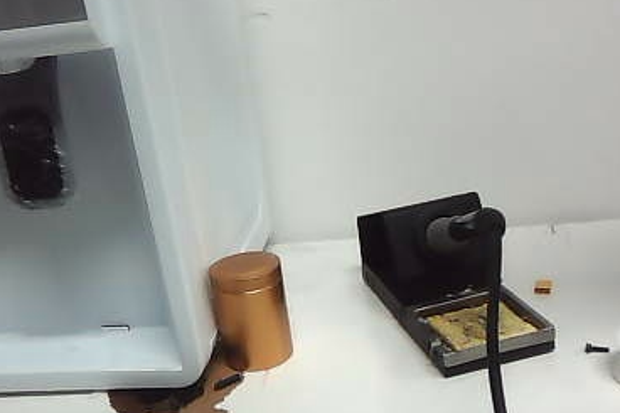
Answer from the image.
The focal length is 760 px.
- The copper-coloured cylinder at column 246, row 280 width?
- 4.3 cm wide.
